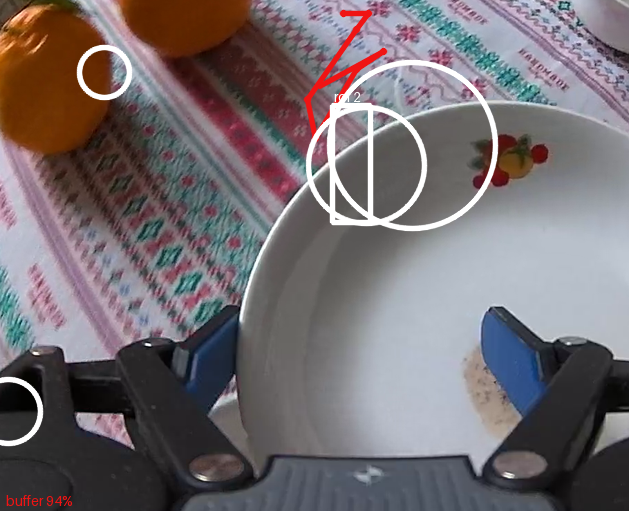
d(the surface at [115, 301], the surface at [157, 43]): 14 cm.
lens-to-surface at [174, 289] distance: 25 cm.
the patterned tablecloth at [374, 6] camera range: 31 cm.
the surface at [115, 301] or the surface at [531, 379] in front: The surface at [531, 379].
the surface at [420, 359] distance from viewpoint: 16 cm.
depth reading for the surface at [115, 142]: 28 cm.
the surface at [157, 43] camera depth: 26 cm.
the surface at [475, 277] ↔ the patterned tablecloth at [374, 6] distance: 22 cm.
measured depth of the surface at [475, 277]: 17 cm.
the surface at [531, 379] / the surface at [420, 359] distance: 6 cm.
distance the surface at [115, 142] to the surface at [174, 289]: 10 cm.
